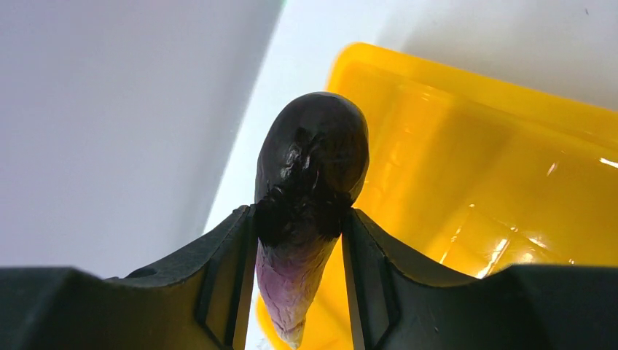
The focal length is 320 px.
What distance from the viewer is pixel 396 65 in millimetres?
185

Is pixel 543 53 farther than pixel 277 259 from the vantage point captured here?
Yes

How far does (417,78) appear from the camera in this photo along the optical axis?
0.176 m

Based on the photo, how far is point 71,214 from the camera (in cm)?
40.5

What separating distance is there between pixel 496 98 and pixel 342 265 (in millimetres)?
193

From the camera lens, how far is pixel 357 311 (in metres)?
0.108

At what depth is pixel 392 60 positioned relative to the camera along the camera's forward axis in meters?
0.187

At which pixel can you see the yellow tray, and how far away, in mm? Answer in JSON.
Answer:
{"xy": [466, 146], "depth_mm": 209}

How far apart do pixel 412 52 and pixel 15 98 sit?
1.189 feet

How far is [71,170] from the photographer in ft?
1.214

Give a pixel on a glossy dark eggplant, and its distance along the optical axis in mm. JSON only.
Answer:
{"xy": [313, 153], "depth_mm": 111}

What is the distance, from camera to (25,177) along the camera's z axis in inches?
13.61

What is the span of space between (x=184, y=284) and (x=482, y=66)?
0.221 m

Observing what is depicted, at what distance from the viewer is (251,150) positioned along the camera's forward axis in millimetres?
414

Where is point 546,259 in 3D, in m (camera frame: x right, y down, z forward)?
(0.136, 0.048, 0.177)

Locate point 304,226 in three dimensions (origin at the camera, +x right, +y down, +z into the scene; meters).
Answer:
(-0.001, 0.020, 0.125)

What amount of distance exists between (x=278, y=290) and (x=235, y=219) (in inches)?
1.96

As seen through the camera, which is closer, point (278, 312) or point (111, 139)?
point (278, 312)

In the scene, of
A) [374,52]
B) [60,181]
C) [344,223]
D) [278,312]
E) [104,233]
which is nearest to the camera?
[344,223]
